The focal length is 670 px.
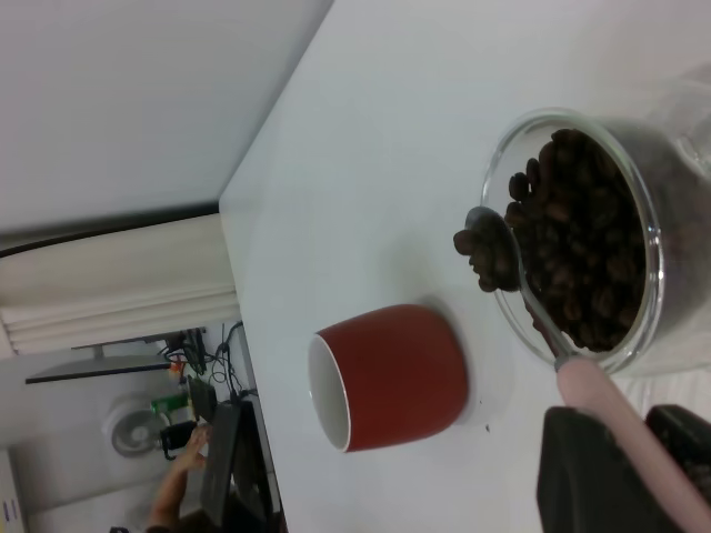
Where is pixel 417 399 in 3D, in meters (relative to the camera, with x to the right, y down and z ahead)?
(0.043, 0.081, 0.431)

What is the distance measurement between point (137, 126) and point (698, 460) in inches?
27.48

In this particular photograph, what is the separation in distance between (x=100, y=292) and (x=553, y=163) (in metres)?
0.909

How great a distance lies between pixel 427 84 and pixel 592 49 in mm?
145

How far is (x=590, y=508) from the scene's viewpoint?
0.090 metres

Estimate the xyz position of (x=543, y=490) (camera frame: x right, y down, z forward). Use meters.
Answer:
(0.036, 0.040, 0.126)

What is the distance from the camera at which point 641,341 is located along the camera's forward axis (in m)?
0.206

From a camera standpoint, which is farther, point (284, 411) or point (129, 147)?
point (284, 411)

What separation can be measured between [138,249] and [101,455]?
7.266ft

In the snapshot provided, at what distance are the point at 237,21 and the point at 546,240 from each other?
39.4 centimetres

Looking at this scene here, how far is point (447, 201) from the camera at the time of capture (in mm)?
436

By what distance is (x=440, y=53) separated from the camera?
412 millimetres

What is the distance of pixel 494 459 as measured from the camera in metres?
0.442

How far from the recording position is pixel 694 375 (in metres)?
0.283

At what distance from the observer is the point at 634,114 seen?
0.936 ft

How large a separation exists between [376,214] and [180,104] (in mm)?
275

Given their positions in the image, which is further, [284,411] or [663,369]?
[284,411]

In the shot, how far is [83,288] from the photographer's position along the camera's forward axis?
102.3 centimetres

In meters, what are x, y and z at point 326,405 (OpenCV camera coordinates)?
(-0.017, 0.094, 0.473)

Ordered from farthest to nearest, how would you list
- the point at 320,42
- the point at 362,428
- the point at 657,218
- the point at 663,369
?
the point at 320,42 > the point at 362,428 > the point at 663,369 > the point at 657,218

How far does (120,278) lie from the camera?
1036 millimetres

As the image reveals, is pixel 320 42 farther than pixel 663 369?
Yes

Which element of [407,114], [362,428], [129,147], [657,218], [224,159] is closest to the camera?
[657,218]
